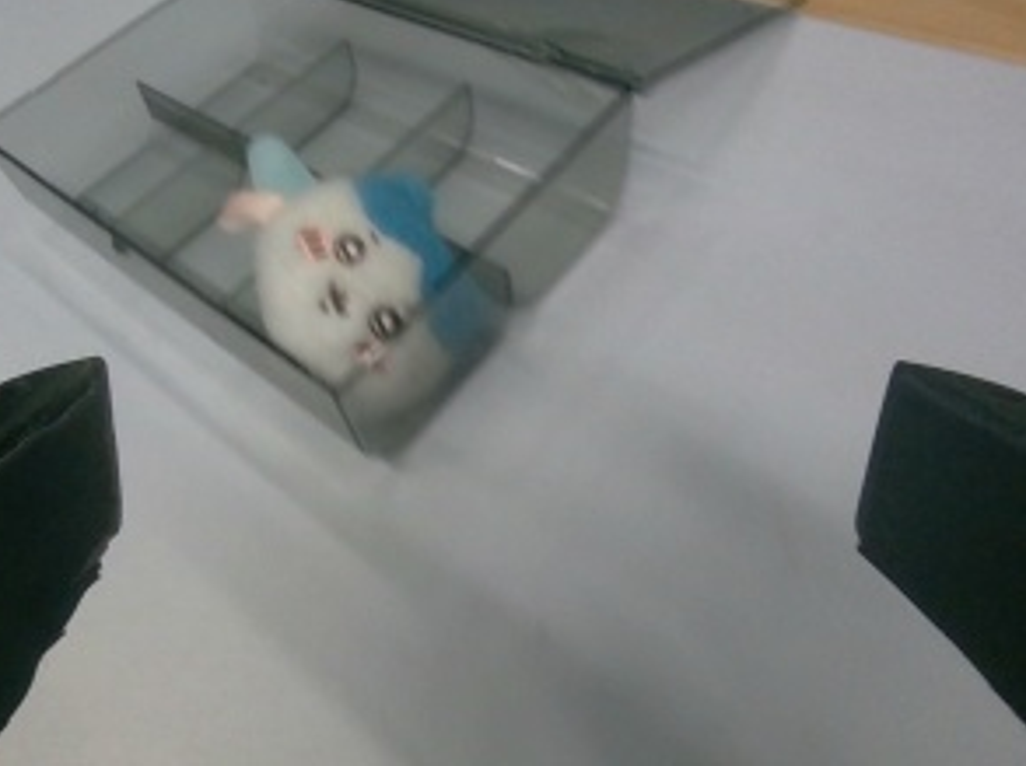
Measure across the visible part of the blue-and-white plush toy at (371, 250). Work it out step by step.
Real size ≈ 5.0 cm
Edge pixels: (263, 307), (431, 220)
Apparent size = √((431 − 263)² + (307 − 220)²) = 189 px
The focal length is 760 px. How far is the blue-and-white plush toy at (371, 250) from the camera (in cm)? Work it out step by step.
Depth = focal length × real size / apparent size = 760 × 5.0 / 189 = 20.1 cm
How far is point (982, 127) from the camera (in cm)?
23.9
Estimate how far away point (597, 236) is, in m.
0.240
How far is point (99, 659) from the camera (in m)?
0.188
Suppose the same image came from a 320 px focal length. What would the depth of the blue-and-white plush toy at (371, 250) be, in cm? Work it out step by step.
Depth = focal length × real size / apparent size = 320 × 5.0 / 189 = 8.5 cm
